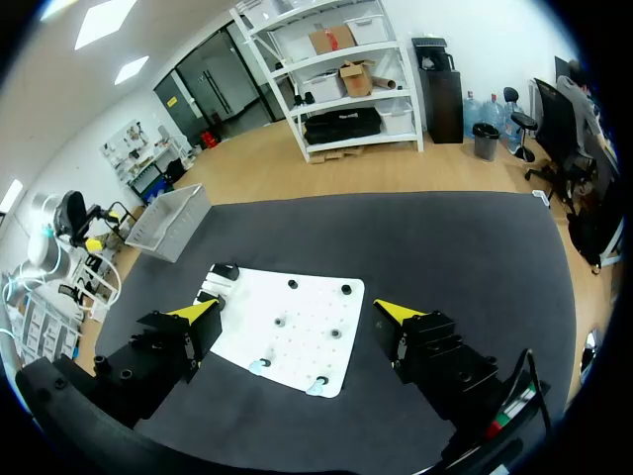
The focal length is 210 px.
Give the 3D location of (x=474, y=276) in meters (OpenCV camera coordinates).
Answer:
(0.225, 0.060, 0.204)

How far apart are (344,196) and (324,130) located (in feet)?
5.52

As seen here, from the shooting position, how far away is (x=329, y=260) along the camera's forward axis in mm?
315

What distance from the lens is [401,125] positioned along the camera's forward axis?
1507 mm

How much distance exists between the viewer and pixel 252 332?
274mm

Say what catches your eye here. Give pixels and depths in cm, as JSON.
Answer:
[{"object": "board", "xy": [317, 355], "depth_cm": 22.3}]

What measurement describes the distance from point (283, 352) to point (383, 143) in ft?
6.73

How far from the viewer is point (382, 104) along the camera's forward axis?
1.57 m

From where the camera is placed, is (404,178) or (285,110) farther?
(285,110)

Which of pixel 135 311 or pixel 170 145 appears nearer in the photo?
pixel 135 311

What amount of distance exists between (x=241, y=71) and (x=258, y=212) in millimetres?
3796

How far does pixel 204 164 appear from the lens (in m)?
3.47

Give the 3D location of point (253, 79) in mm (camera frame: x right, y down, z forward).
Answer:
(-872, -2653, 2894)

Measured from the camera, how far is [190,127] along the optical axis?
378.1 centimetres

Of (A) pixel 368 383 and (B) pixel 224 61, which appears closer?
(A) pixel 368 383

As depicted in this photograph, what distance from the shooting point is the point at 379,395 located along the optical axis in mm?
167

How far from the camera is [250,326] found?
0.28 metres

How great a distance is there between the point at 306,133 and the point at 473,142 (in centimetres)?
170.2
